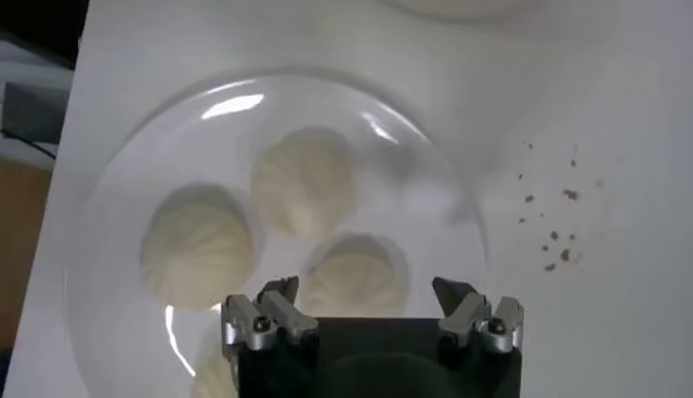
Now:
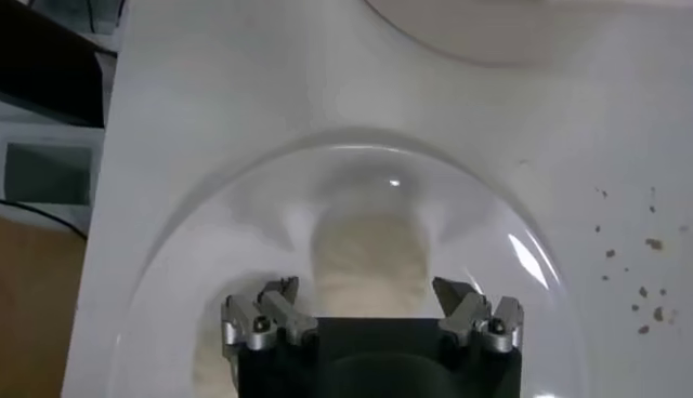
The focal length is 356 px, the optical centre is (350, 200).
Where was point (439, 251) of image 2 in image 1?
[369, 181]
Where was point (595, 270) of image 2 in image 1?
[513, 214]
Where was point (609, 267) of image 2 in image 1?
[526, 211]
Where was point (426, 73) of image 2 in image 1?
[376, 21]
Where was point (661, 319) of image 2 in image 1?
[567, 259]
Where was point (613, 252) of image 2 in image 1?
[531, 197]
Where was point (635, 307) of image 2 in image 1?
[545, 248]
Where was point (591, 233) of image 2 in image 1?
[514, 181]
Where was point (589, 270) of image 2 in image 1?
[508, 212]
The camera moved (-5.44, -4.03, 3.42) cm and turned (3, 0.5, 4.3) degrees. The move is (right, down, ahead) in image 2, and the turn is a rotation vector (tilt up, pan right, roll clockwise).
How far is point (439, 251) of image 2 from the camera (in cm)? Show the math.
In image 1: (369, 181)
Lens distortion: small
Without the rotation = (369, 181) rotated by (-3, -0.5, -4.3) degrees = (365, 198)
Parallax in x = 365 − 439 = -74 px
Pixels from centre = 365 − 350 = 15 px
Depth = (focal length × move right − pixels from centre × move ahead) / parallax = (356 × (-5.44) − 15 × 3.42) / (-74) = (-1936.64 − 51.3) / (-74) = -1987.94 / (-74) = 26.9 cm
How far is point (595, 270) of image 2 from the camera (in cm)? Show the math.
In image 1: (513, 214)
Lens distortion: small
Without the rotation = (513, 214) rotated by (-3, -0.5, -4.3) degrees = (511, 220)
Parallax in x = 511 − 595 = -84 px
Pixels from centre = 511 − 350 = 161 px
Depth = (focal length × move right − pixels from centre × move ahead) / parallax = (356 × (-5.44) − 161 × 3.42) / (-84) = (-1936.64 − 550.62) / (-84) = -2487.26 / (-84) = 29.6 cm
